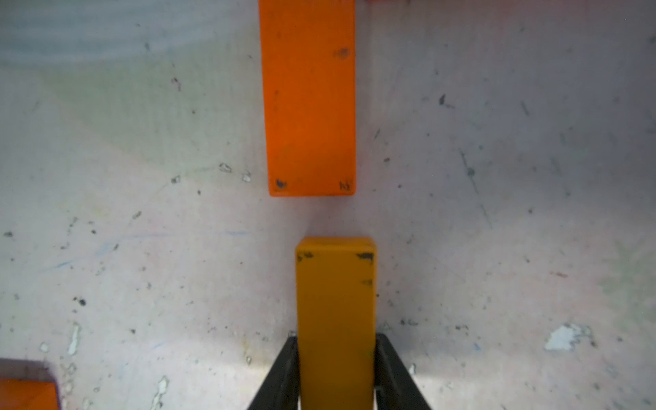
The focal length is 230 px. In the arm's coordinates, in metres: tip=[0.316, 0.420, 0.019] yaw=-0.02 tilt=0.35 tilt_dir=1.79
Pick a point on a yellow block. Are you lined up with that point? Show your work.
Yellow block: pixel (352, 316)
Where the gripper would land: (332, 343)
Error right in the picture ≈ 0.009 m
Error up in the picture ≈ 0.019 m
Picture right, in the arm's axes = (cos(yaw), sin(yaw)) = (cos(-0.02), sin(-0.02)) = (1.000, -0.020)
Picture up, in the arm's axes = (-sin(yaw), cos(yaw)) = (0.020, 1.000)
Move = error right · picture right + error up · picture up = 0.009 · (1.000, -0.020) + 0.019 · (0.020, 1.000) = (0.009, 0.019) m
Target = tip + move = (0.316, 0.420) + (0.009, 0.019) = (0.325, 0.439) m
Length of the move = √(0.009² + 0.019²) = 0.021 m
Lined up (within 0.02 m)? 0.021 ≥ 0.02, so no
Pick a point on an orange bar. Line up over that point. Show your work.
Orange bar: pixel (306, 30)
Where the gripper would land: (332, 343)
Error right in the picture ≈ -0.006 m
Error up in the picture ≈ 0.104 m
Picture right, in the arm's axes = (cos(yaw), sin(yaw)) = (cos(-0.02), sin(-0.02)) = (1.000, -0.020)
Picture up, in the arm's axes = (-sin(yaw), cos(yaw)) = (0.020, 1.000)
Move = error right · picture right + error up · picture up = -0.006 · (1.000, -0.020) + 0.104 · (0.020, 1.000) = (-0.004, 0.104) m
Target = tip + move = (0.316, 0.420) + (-0.004, 0.104) = (0.312, 0.524) m
Length of the move = √((-0.004)² + 0.104²) = 0.104 m
Lined up before the move (within 0.02 m)? 0.104 ≥ 0.02, so no
